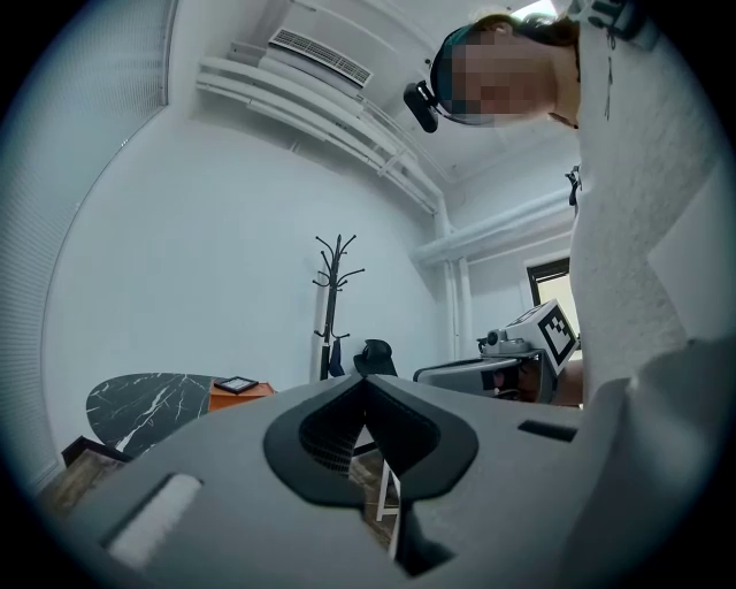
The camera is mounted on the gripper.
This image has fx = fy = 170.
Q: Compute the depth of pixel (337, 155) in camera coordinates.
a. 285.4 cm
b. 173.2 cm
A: b.
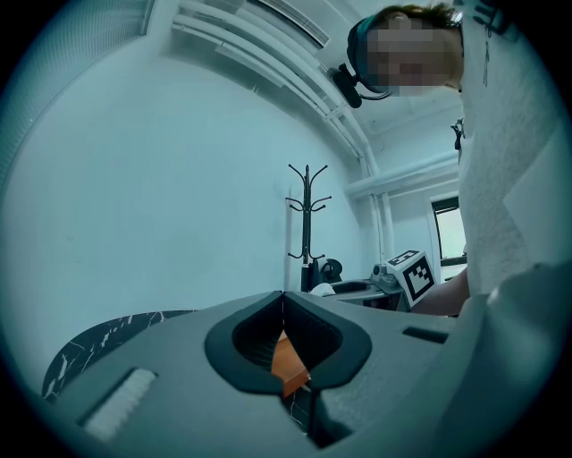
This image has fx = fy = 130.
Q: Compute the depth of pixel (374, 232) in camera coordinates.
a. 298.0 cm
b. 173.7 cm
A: b.
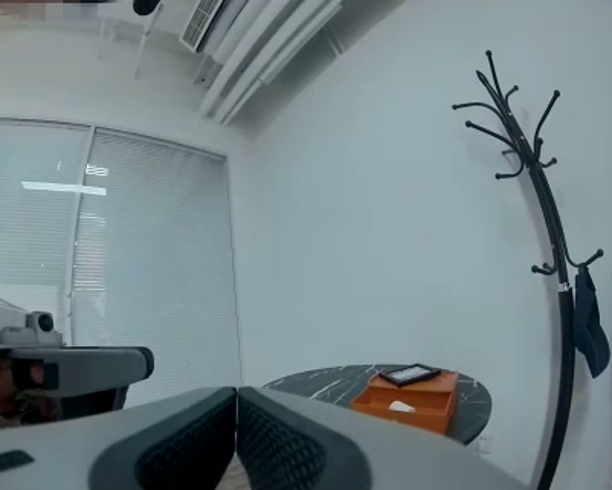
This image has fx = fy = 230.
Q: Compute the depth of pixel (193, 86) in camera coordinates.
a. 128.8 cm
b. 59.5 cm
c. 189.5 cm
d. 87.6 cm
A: c.
